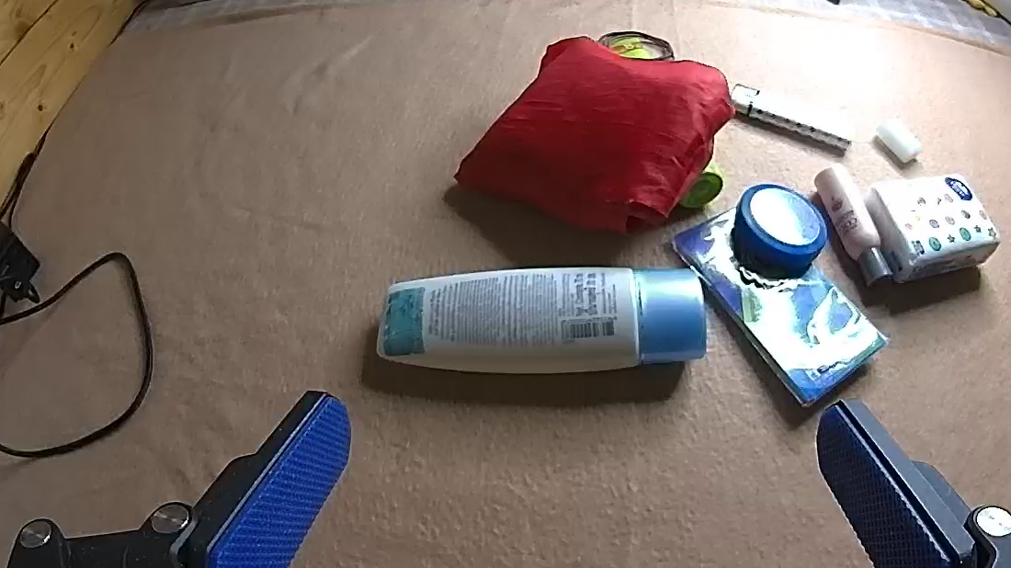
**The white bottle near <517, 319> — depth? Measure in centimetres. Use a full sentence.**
Along the camera's viewing axis, the white bottle near <517, 319> is 23.3 centimetres out.

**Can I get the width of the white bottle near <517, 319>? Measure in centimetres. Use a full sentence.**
A gripper closing on the white bottle near <517, 319> needs an opening of about 4.5 centimetres.

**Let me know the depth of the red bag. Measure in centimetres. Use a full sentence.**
The distance between the lens and the red bag is 26.4 centimetres.

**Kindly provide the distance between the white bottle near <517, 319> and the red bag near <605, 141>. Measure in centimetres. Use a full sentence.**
Going straight from the white bottle near <517, 319> to the red bag near <605, 141> covers 9.2 centimetres.

